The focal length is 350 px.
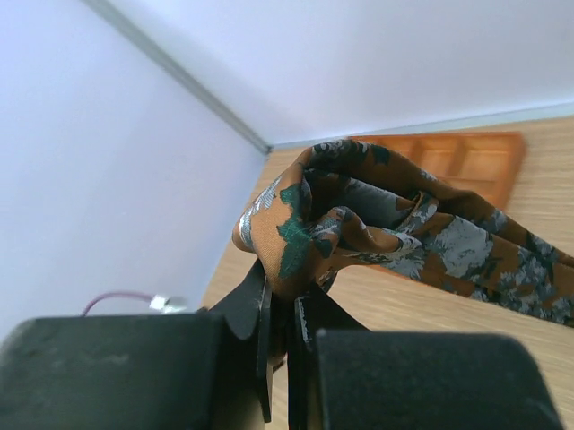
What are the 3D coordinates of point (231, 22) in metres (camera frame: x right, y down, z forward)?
(-0.112, -0.381, 0.692)

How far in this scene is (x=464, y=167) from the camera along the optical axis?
1.958 ft

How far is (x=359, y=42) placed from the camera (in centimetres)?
61.5

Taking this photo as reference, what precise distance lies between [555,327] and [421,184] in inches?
16.64

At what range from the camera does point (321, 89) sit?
768 mm

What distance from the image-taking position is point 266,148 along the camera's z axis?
3.611 ft

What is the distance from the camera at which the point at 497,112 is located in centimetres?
61.7

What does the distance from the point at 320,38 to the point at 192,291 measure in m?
0.712

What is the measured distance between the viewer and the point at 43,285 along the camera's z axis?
74.2 cm

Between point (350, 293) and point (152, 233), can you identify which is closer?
point (350, 293)

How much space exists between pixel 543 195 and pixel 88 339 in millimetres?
605

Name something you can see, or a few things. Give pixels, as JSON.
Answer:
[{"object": "tie", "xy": [395, 228]}]

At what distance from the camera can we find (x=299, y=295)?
95 millimetres

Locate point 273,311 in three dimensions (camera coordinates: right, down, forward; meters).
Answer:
(-0.004, 0.026, 0.095)

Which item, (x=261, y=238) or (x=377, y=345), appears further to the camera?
(x=261, y=238)

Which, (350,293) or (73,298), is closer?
(350,293)

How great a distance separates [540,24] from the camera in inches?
18.42

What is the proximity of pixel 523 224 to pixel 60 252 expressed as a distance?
2.876 feet
